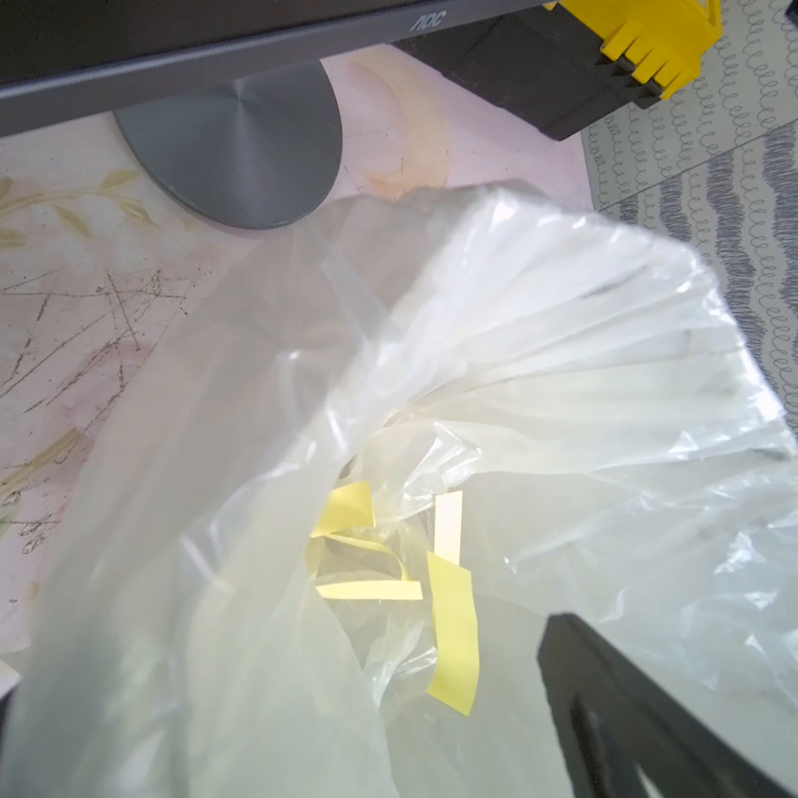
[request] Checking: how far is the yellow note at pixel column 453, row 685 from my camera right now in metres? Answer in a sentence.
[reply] The yellow note at pixel column 453, row 685 is at a depth of 0.218 m.
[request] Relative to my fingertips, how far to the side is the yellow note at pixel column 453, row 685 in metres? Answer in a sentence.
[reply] The sideways correction needed to align the end effector with the yellow note at pixel column 453, row 685 is 0.058 m right.
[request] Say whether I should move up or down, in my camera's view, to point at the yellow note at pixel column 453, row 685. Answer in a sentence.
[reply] To be aimed dead at the yellow note at pixel column 453, row 685, I should move in my camera view down.
